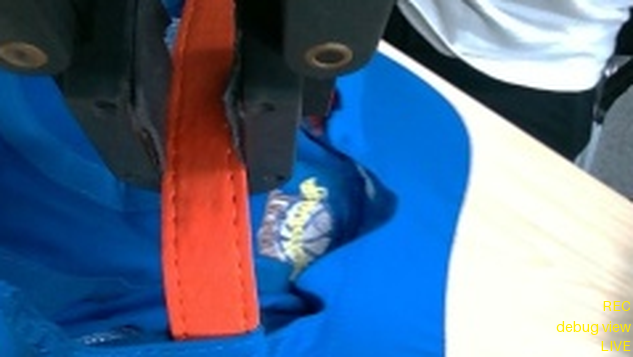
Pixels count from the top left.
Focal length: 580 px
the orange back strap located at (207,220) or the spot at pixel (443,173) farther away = The spot at pixel (443,173)
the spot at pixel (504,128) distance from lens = 35 cm
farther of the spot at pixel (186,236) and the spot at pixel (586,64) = The spot at pixel (586,64)
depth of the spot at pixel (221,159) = 10 cm
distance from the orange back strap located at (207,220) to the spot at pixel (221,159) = 1 cm
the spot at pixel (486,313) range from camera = 36 cm
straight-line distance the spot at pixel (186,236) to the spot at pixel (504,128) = 29 cm
